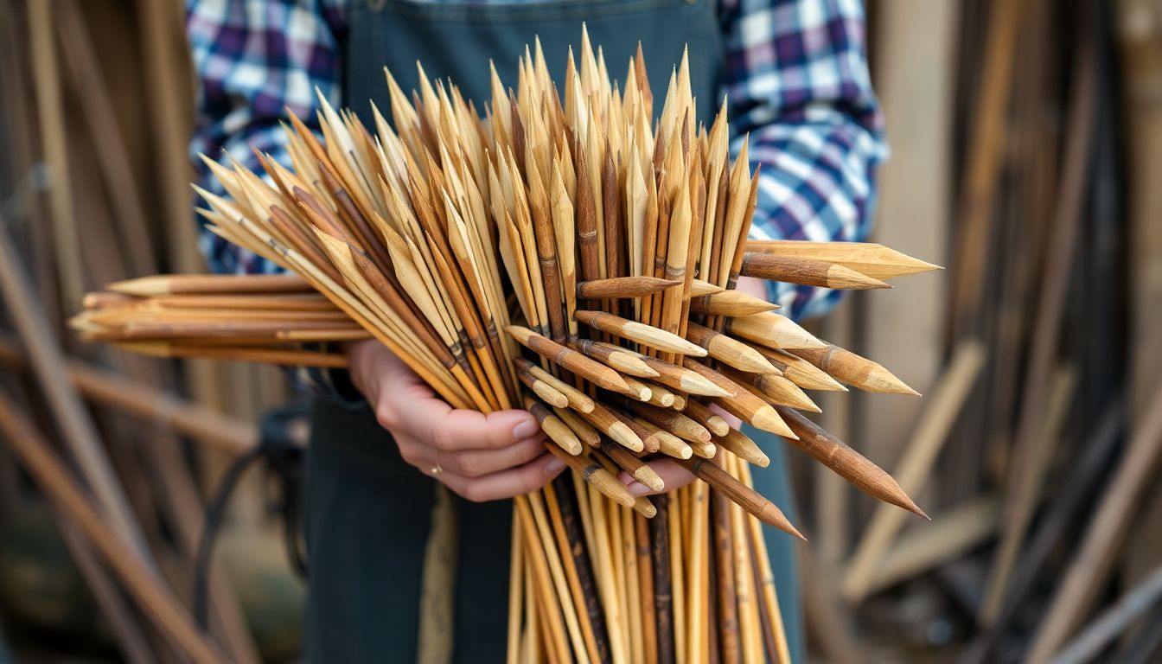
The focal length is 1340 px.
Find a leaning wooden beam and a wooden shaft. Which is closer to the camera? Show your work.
Leaning wooden beam: at (938, 542), depth ≈ 188.0 cm
Wooden shaft: at (846, 256), depth ≈ 82.3 cm
Compare the depths: 82.3 < 188.0
Closer: wooden shaft
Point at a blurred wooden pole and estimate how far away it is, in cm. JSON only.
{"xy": [1027, 492], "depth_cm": 179.2}
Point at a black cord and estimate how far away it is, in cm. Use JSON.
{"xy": [284, 506], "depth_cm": 127.2}
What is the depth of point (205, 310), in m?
0.906
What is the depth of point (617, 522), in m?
0.871
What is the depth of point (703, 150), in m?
0.811
